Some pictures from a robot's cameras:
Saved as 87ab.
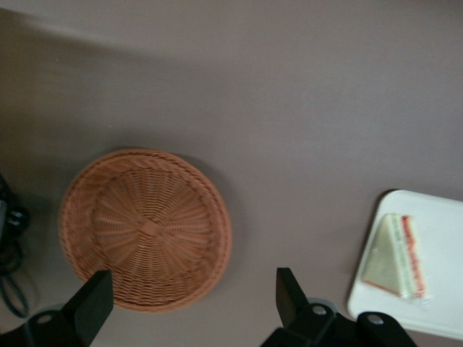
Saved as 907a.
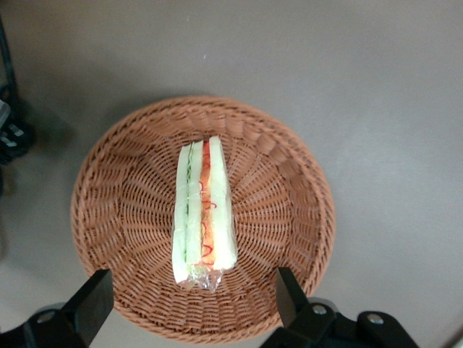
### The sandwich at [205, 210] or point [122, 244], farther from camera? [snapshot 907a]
point [122, 244]

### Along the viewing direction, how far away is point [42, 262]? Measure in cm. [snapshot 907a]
about 38.2 cm

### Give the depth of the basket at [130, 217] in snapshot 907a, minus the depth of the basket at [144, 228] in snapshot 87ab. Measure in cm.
-16.3 cm

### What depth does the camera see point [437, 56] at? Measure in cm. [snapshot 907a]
about 31.5 cm

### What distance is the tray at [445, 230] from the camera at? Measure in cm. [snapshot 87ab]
about 51.6 cm

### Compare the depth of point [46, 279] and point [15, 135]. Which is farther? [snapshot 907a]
point [46, 279]

